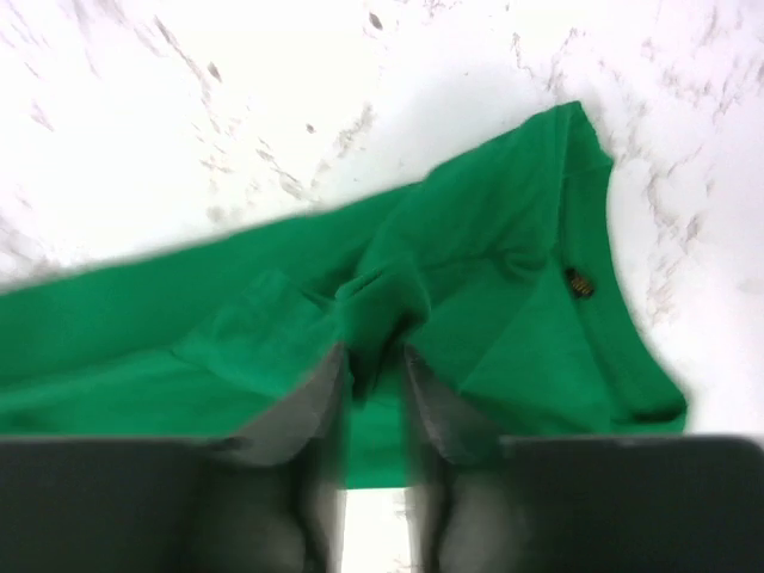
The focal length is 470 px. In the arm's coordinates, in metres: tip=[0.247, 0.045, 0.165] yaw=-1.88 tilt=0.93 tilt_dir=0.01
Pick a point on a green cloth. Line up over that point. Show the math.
Green cloth: at (182, 343)
Spot straight below the gripper: (461, 324)
Gap right in the image: about -0.213 m
Gap up in the image: about -0.020 m
Image right, in the arm's axes = (cos(yaw), sin(yaw)) = (cos(-1.88), sin(-1.88)) = (-0.304, -0.953)
Image up, in the arm's axes = (-sin(yaw), cos(yaw)) = (0.953, -0.304)
Move = gap right * image right + gap up * image up = -0.213 * (-0.304, -0.953) + (-0.020) * (0.953, -0.304) = (0.046, 0.209) m
Target = tip + move = (0.247, 0.045) + (0.046, 0.209) = (0.293, 0.254) m
Length of the move = sqrt(0.046^2 + 0.209^2) = 0.214 m
Lined up to begin with (within 0.02 m)? 0.214 >= 0.02, so no
